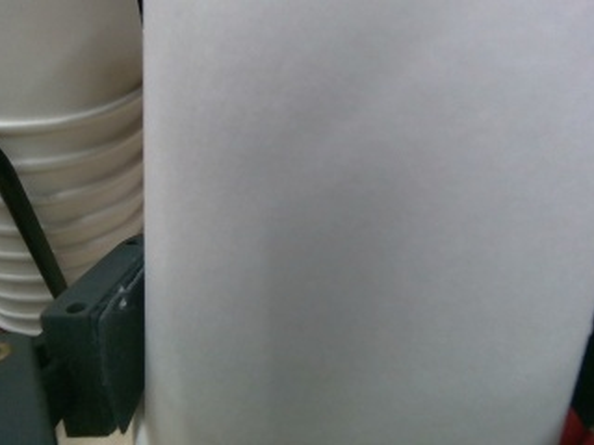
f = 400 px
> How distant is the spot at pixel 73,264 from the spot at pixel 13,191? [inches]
1.8
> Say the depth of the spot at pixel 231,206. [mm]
48
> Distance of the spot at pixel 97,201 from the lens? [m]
0.149
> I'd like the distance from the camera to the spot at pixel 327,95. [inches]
1.7
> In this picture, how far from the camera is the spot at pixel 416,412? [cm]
5.2
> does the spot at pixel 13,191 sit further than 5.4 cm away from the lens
Yes
